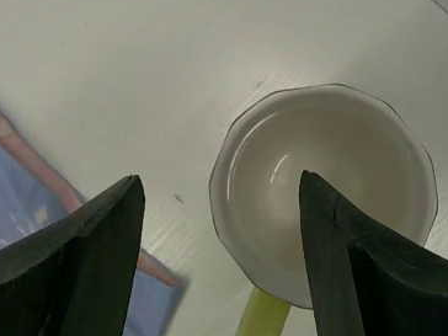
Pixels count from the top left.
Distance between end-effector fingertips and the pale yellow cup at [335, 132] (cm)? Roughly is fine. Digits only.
6

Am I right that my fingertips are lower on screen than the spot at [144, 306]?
no

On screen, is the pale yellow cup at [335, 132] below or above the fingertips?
above

